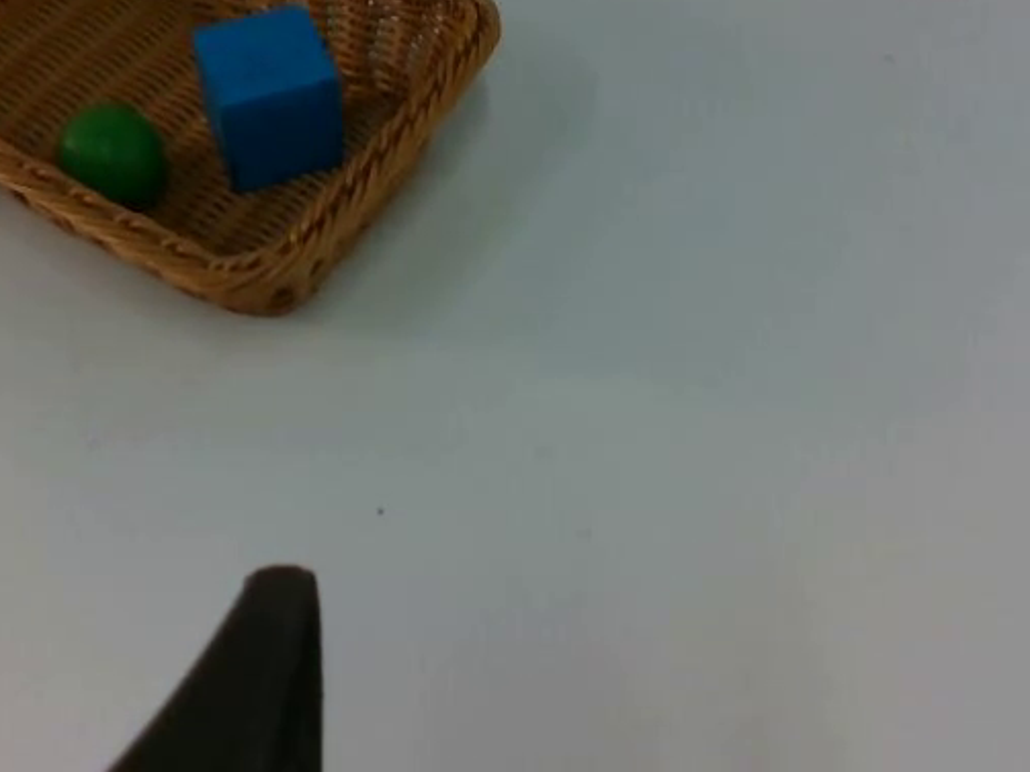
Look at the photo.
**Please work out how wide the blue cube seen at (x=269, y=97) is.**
About 5.6cm.

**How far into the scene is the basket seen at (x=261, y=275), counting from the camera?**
About 44.1cm.

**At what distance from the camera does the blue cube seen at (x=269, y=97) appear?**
About 49.6cm.

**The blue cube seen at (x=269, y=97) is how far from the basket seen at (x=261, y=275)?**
About 9.1cm.

